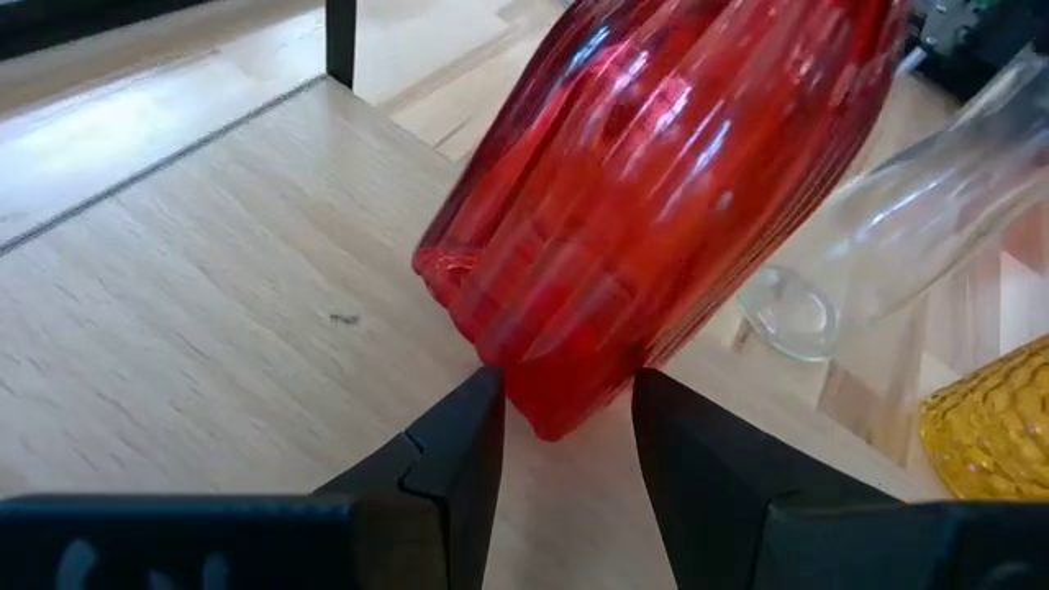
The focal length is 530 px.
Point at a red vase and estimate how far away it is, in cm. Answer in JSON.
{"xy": [676, 136], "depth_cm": 7.9}
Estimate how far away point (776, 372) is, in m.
0.226
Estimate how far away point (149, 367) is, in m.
0.109
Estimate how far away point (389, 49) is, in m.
0.259
